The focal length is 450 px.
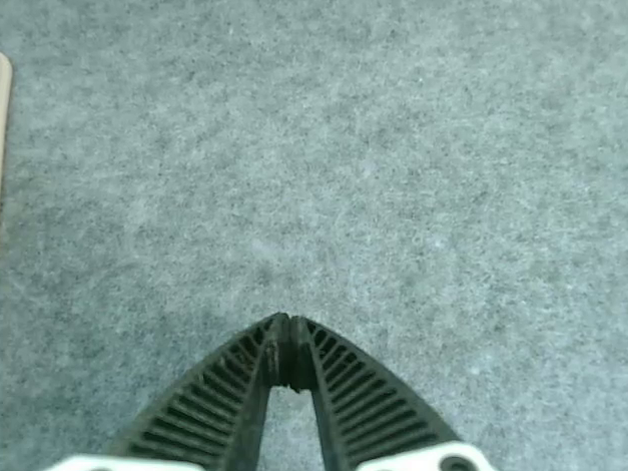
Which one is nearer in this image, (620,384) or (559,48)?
(620,384)

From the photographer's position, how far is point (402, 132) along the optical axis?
0.664 ft

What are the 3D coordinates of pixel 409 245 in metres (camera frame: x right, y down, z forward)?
(0.039, 0.004, 0.182)

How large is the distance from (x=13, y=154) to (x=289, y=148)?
127mm

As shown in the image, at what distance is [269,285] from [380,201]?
0.189 feet

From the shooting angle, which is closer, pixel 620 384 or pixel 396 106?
pixel 620 384

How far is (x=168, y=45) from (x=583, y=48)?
204mm

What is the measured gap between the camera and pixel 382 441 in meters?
0.081

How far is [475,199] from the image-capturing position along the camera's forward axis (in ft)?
0.619

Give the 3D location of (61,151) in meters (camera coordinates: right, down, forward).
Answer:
(-0.114, -0.038, 0.207)

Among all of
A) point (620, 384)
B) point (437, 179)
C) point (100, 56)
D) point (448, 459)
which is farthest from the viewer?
point (100, 56)

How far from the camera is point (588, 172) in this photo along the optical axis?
190 millimetres

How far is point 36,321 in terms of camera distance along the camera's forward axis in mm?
178

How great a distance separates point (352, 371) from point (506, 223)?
113 mm

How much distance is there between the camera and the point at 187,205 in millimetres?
193

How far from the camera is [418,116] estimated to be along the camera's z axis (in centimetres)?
20.6

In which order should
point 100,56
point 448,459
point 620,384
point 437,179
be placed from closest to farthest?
point 448,459 < point 620,384 < point 437,179 < point 100,56

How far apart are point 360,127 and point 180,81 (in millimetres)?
90

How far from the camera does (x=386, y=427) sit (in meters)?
0.085

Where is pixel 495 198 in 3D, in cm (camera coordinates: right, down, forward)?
(7.6, -1.5, 18.8)

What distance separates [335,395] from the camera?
0.095 metres

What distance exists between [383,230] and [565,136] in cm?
9.3

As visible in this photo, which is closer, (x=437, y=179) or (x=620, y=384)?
(x=620, y=384)
